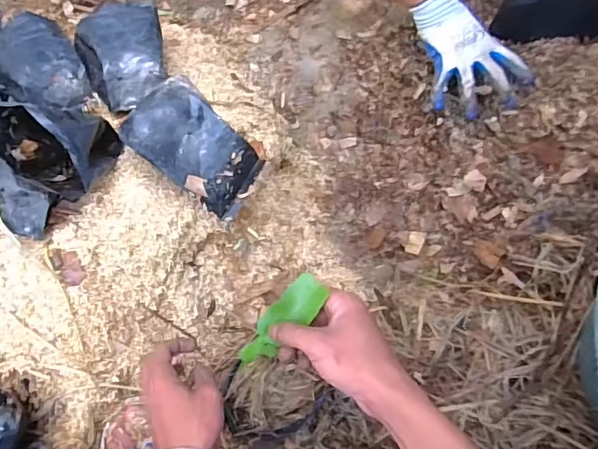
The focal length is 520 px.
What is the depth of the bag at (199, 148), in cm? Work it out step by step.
Endpoints: (139, 102), (248, 190)
True size ≈ 17.0 cm
Size in the image = √((248 − 139)² + (190 − 102)²) = 140 px
Distance = focal length × true size / size in the image = 520 × 17.0 / 140 = 63.1 cm
